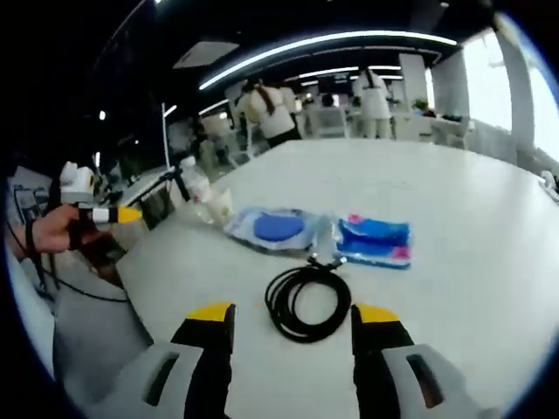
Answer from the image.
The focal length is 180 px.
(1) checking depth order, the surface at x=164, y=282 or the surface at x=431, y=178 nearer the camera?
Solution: the surface at x=164, y=282
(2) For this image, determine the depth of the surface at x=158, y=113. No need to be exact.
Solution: 45 centimetres
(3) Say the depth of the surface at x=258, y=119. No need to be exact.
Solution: 192 centimetres
